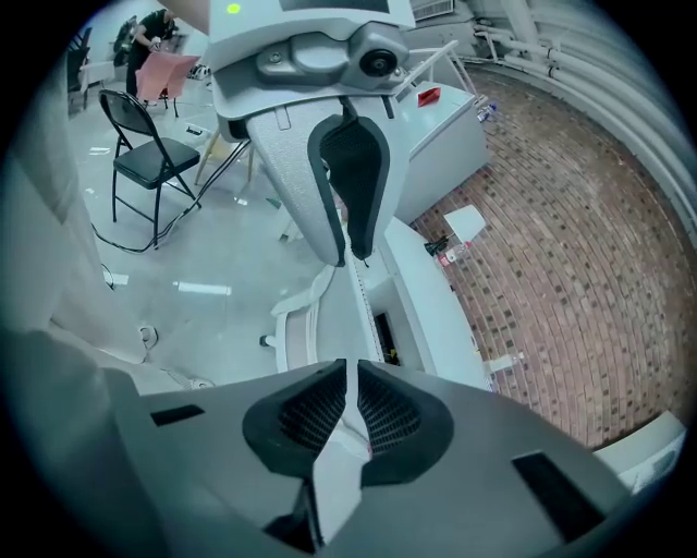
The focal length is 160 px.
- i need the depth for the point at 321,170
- Approximately 7.4cm.
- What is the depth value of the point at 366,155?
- Approximately 9.3cm.
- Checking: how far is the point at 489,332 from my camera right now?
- Approximately 84.4cm.
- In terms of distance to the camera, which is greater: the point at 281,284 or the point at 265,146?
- The point at 281,284.
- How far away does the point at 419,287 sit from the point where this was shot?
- Approximately 62.6cm.
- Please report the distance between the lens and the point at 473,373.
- Approximately 60.1cm.
